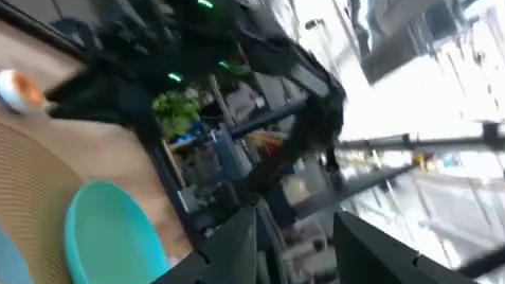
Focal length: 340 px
Q: End effector frame, image vertical: up or down toward the teal plate at pixel x=115, y=256?
(A) down
(B) up
A: A
Q: What lateral correction lines the TCP up with the teal plate at pixel x=115, y=256?
(A) 8.3 inches to the right
(B) 8.3 inches to the left
A: B
Q: What is the forward (approach-axis) distance from the jaw tips to the teal plate at pixel x=115, y=256?
(A) 7.5 inches
(B) 11.0 inches
A: B
